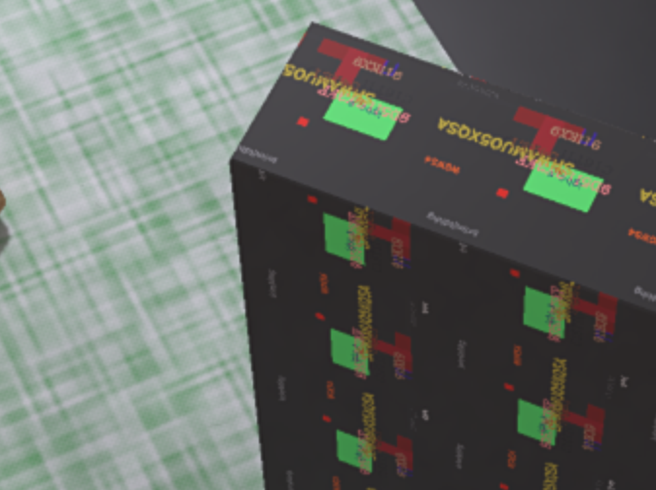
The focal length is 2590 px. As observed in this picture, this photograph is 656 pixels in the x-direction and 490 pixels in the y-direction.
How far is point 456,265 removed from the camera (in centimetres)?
75.4

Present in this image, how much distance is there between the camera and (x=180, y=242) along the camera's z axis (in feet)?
3.57

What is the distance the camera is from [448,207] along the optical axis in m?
0.75

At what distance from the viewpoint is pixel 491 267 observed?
0.75 metres
